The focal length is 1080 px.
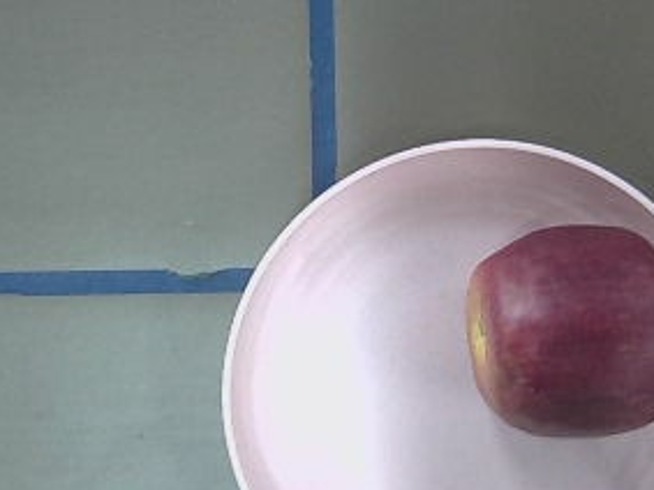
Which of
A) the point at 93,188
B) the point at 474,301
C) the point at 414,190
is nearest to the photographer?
the point at 474,301

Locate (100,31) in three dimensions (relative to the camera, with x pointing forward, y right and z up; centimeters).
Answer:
(43.3, -8.8, 8.3)

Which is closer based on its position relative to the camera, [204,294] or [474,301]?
[474,301]

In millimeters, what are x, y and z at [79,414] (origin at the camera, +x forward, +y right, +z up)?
(449, -102, -70)

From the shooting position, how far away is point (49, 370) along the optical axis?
448 millimetres

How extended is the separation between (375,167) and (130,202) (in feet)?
0.339

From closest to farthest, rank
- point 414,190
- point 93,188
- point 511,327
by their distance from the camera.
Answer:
point 511,327 < point 414,190 < point 93,188

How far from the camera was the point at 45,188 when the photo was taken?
44.1 cm

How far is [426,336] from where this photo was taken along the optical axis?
0.427 meters

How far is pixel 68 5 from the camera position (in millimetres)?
433

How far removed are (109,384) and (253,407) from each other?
0.212 feet

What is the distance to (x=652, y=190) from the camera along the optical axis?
0.422 m

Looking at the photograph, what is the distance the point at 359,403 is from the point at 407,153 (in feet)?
0.337

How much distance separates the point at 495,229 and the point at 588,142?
50mm

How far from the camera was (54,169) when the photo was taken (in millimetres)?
440

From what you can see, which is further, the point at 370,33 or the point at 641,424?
the point at 370,33

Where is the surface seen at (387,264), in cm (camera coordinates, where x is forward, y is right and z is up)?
(42.5, 2.4, -0.8)

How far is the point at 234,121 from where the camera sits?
0.432 meters

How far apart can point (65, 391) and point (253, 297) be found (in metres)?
0.097

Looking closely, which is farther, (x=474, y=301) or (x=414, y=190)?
(x=414, y=190)

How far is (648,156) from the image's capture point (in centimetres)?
42.1

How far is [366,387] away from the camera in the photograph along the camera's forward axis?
0.430m

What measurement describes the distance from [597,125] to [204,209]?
0.520ft
